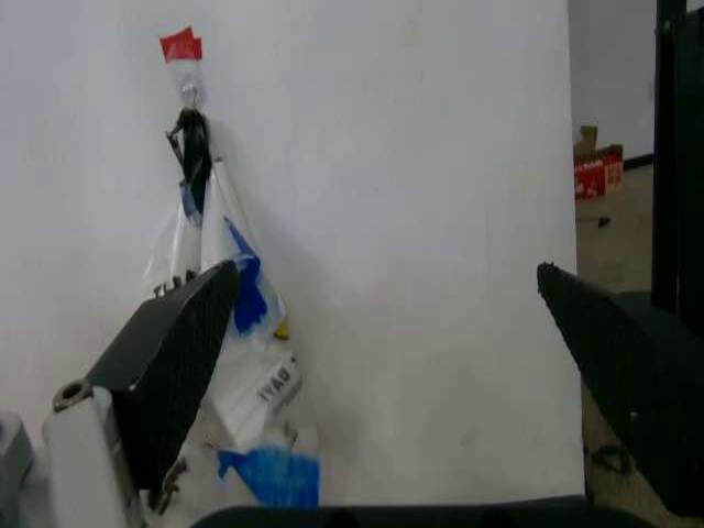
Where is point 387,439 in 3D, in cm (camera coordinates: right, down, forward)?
(6.8, 21.5, 59.5)

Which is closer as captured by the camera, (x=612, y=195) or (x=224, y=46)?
(x=224, y=46)

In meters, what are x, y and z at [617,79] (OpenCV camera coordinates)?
(1.654, -0.862, 2.142)

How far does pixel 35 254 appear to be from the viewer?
1.959ft

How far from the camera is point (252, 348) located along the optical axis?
0.522 metres

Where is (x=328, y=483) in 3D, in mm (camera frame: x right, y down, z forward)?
(-33, 285, 627)

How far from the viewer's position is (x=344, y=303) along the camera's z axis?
0.551 metres

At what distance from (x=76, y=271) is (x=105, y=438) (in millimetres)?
674

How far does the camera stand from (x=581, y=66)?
2.109 meters

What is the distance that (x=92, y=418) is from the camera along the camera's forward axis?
63 mm

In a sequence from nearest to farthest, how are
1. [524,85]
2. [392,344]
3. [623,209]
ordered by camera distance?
[524,85] → [392,344] → [623,209]

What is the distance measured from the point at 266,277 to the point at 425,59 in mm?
310

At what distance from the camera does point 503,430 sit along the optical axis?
56.6 centimetres

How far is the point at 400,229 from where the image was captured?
0.516m

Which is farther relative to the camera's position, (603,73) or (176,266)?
(603,73)

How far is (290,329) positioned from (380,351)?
0.144 m

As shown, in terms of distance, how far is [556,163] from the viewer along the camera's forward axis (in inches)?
18.63

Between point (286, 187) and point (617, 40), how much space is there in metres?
2.475

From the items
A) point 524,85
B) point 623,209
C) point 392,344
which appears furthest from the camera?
point 623,209

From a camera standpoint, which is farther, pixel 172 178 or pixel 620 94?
pixel 620 94

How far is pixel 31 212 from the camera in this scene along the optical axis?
1.909ft

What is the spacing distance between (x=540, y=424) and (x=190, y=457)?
0.548 m

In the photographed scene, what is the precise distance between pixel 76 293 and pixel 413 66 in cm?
61.1
